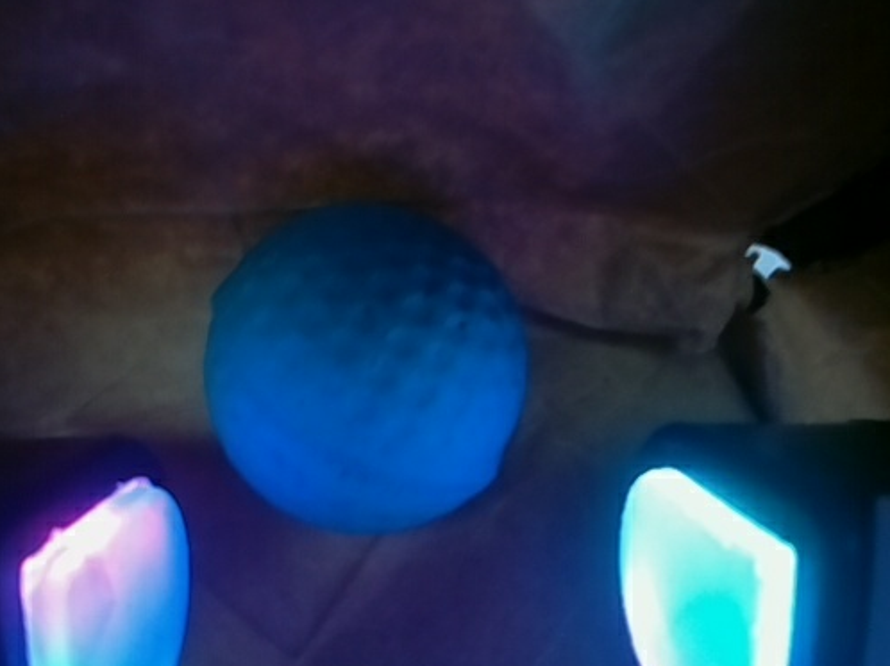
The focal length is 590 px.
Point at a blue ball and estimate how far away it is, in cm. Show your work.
Location: (365, 361)
Edge pixels: (365, 206), (365, 532)
Size in the image = 532 - 206 = 326 px
Real size ≈ 3.7 cm
Distance from the camera = focal length × real size / size in the image = 590 × 3.7 / 326 = 6.7 cm
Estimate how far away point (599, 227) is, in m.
0.083
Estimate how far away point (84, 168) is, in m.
0.071
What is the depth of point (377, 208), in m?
0.073
